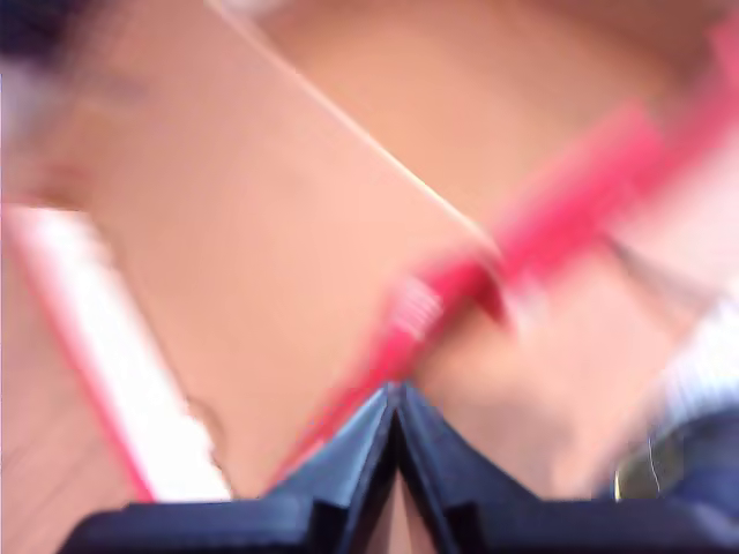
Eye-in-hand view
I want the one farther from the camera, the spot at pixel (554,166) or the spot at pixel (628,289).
the spot at pixel (554,166)
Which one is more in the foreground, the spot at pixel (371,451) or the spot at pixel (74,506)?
the spot at pixel (371,451)
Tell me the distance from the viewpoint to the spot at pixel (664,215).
approx. 331 millimeters
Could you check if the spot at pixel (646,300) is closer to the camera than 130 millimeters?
nope
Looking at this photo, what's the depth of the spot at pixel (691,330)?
approx. 292 millimeters
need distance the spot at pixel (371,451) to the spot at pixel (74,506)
approx. 308 millimeters
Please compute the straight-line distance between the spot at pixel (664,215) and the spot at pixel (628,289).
approx. 60 millimeters
